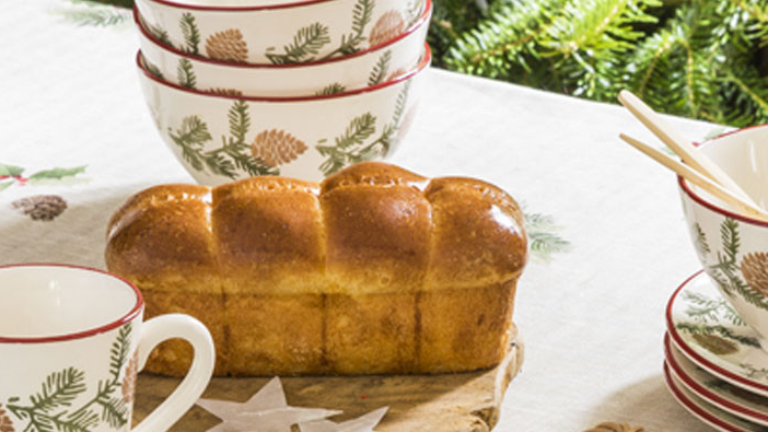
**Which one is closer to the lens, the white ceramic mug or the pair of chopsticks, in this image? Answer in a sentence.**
Looking at the white ceramic mug and the pair of chopsticks, the camera sits closer to the white ceramic mug.

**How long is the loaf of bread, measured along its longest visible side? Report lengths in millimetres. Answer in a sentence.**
At full length, the loaf of bread measures close to 187mm.

